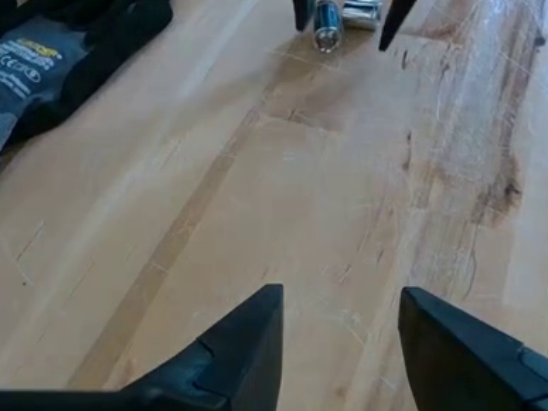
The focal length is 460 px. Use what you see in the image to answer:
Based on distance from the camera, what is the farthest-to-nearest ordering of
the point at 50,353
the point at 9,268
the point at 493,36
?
the point at 493,36
the point at 9,268
the point at 50,353

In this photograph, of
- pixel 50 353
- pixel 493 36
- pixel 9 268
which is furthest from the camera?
pixel 493 36

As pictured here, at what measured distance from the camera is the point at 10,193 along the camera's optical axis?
0.779 feet

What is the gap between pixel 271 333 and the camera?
0.09 metres

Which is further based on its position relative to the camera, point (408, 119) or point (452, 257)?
point (408, 119)

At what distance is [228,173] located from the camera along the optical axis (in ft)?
0.74

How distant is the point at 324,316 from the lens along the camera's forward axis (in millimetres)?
180

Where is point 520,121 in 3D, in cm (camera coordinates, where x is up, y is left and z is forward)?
(4.1, -12.1, 22.3)

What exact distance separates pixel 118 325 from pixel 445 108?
187mm

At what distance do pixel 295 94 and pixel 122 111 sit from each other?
97 mm

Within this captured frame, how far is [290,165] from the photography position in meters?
0.23

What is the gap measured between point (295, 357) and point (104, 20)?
0.23 m

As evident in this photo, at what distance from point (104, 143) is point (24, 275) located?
0.08m

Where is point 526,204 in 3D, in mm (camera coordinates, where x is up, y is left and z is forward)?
(0, -110, 197)

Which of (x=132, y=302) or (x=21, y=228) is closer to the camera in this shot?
(x=132, y=302)

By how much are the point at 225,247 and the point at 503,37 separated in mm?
196

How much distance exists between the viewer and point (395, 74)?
252 mm

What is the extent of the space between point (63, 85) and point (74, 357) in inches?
6.09

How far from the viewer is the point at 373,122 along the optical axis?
0.23 metres

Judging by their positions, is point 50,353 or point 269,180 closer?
point 50,353

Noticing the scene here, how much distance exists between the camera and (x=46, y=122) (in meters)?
0.26

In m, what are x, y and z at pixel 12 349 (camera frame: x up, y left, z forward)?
(-0.060, 0.109, 0.189)

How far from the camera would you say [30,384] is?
18.0 cm
